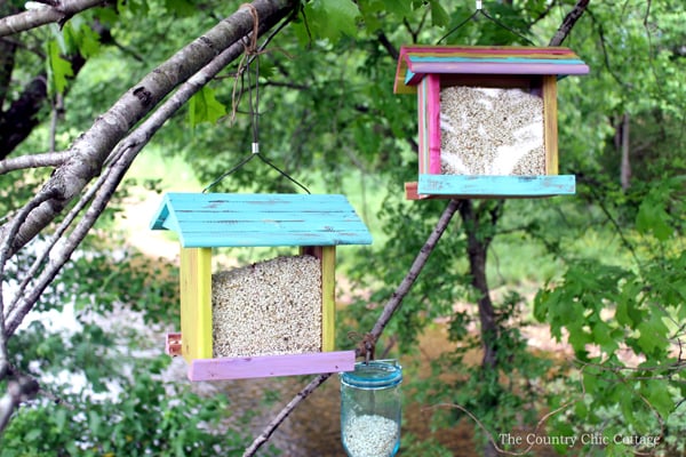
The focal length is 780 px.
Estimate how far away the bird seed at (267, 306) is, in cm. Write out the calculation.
Endpoints: (212, 306), (321, 306)
Physical span ≈ 30.1 cm
Span in the image = 321 − 212 = 109 px
Distance = focal length × physical span ÷ span in the image = 780 × 30.1 ÷ 109 = 215.4 cm
